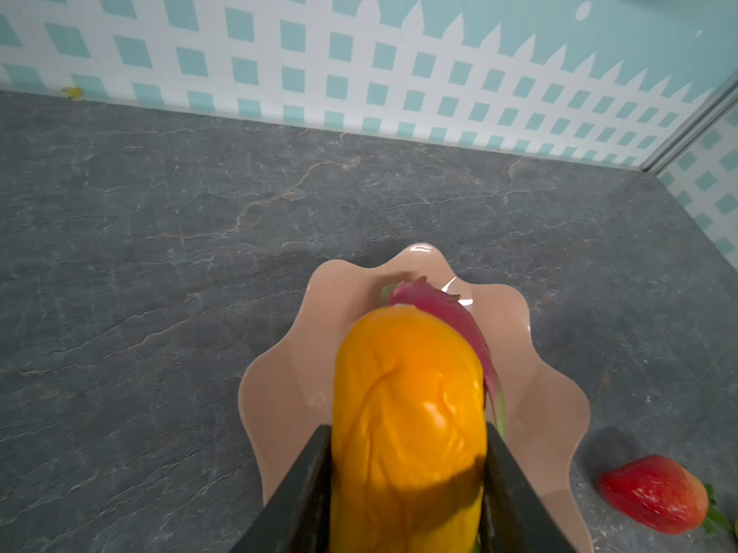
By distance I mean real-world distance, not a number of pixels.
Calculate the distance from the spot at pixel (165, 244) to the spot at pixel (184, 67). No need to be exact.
0.24m
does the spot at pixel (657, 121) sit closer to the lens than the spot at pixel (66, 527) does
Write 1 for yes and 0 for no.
0
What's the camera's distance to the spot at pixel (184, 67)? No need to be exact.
0.41m
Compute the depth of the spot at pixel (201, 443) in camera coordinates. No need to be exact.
0.24m
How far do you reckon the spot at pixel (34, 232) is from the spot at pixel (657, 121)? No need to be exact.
0.97m
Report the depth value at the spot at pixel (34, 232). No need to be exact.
0.30m
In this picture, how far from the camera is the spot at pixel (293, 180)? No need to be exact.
0.39m
